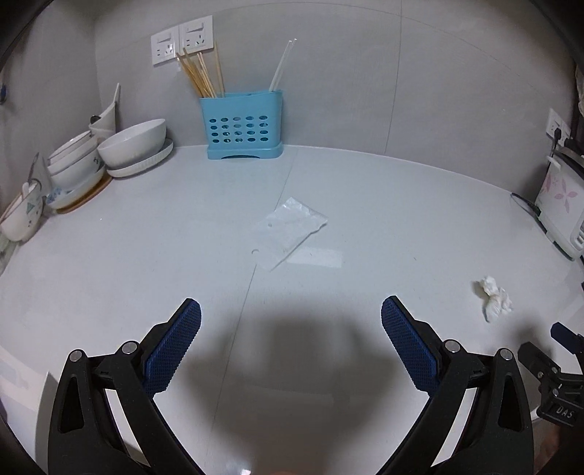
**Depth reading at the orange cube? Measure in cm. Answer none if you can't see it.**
none

**Work out how far the spot at (340, 268) is from the camera's viewpoint. Measure in cm.**
22.0

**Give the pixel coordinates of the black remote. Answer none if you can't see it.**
none

**Locate a blue utensil holder and estimate the distance from the camera (cm). Answer none if you can't see it.**
(243, 126), 37.6 centimeters

**Point to the white counter, then give the depth in cm. Answer none if you can't see it.**
(146, 256), 22.9 centimeters

